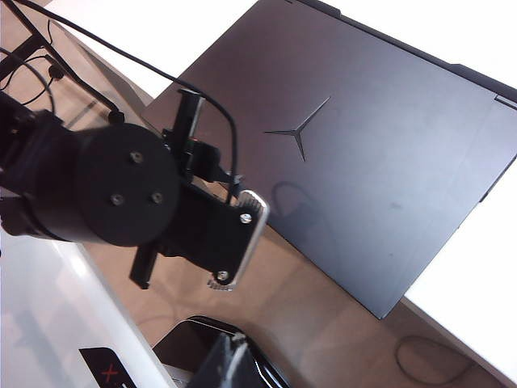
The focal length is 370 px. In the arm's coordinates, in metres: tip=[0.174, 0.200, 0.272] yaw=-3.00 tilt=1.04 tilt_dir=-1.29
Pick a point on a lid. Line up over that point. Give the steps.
Lid: at (380, 153)
Spot straight below the gripper: (317, 368)
Offset right in the image ≈ 0.070 m
Offset up in the image ≈ 0.189 m
Image right, in the arm's axes = (cos(yaw), sin(yaw)) = (cos(-3.00), sin(-3.00)) = (-0.990, -0.141)
Image up, in the arm's axes = (-sin(yaw), cos(yaw)) = (0.141, -0.990)
Move = offset right × image right + offset up × image up = 0.070 × (-0.990, -0.141) + 0.189 × (0.141, -0.990) = (-0.043, -0.197) m
New position = tip + move = (0.174, 0.200) + (-0.043, -0.197) = (0.131, 0.003) m
Distance to move = √((-0.043)² + (-0.197)²) = 0.202 m
Lined up already (within 0.02 m)? 0.202 ≥ 0.02, so no
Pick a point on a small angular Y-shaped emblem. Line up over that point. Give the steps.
Small angular Y-shaped emblem: at (298, 132)
Spot straight below the gripper: (317, 368)
Offset right in the image ≈ -0.009 m
Offset up in the image ≈ 0.226 m
Image right, in the arm's axes = (cos(yaw), sin(yaw)) = (cos(-3.00), sin(-3.00)) = (-0.990, -0.141)
Image up, in the arm's axes = (-sin(yaw), cos(yaw)) = (0.141, -0.990)
Move = offset right × image right + offset up × image up = -0.009 × (-0.990, -0.141) + 0.226 × (0.141, -0.990) = (0.041, -0.222) m
New position = tip + move = (0.174, 0.200) + (0.041, -0.222) = (0.215, -0.022) m
Distance to move = √(0.041² + (-0.222)²) = 0.226 m
Lined up already (within 0.02 m)? 0.226 ≥ 0.02, so no
